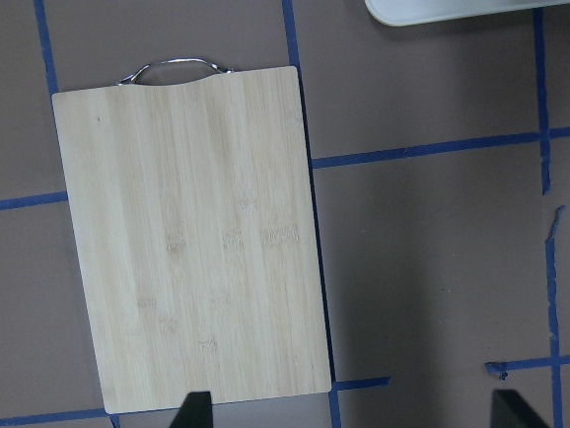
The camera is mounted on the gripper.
Prompt: Should you shift left or right to be lined up with the board @ <187, 177>?
Response: Left

Prompt: up or down in the picture so the gripper points at the board @ <187, 177>
Response: Up

Prompt: Along the direction of approach, how far does the board @ <187, 177> lie ahead of the tips in centimetres? Round it.
Response: Approximately 31 cm

